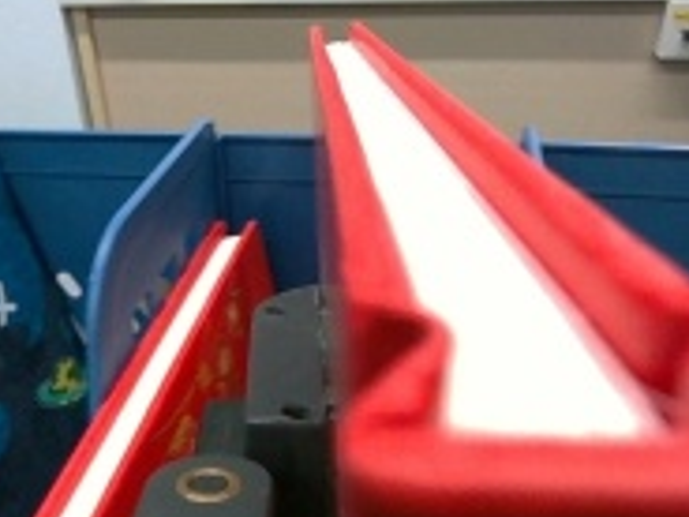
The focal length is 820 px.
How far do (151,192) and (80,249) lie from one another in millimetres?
81

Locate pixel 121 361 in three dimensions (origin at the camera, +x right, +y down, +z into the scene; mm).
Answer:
(-46, 21, 163)

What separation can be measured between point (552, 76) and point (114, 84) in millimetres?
722

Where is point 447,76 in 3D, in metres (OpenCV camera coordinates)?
(0.161, -0.287, 1.324)

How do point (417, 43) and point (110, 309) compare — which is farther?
point (417, 43)

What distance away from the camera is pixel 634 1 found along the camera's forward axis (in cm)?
124.2

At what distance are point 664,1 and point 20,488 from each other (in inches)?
48.57

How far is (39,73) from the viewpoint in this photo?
1368 mm

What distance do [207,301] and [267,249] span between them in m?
0.048

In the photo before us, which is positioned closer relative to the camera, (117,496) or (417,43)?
(117,496)

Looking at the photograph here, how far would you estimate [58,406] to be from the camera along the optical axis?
0.782 ft

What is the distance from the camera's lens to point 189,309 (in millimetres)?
183

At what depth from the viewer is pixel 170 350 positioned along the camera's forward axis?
168 mm

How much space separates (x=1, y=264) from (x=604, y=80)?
1217 mm

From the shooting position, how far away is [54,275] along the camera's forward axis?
0.248 meters

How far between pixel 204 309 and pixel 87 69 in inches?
51.05

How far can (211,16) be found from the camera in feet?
4.302

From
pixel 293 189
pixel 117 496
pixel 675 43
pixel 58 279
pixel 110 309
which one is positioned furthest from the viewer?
pixel 675 43

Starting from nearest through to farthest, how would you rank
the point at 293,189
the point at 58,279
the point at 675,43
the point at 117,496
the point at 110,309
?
the point at 117,496 → the point at 110,309 → the point at 293,189 → the point at 58,279 → the point at 675,43

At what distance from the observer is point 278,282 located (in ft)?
0.779

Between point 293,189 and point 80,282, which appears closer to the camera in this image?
point 293,189

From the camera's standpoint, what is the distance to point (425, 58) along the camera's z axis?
1.314 m

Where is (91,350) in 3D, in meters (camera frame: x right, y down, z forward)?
(-0.048, 0.017, 0.151)
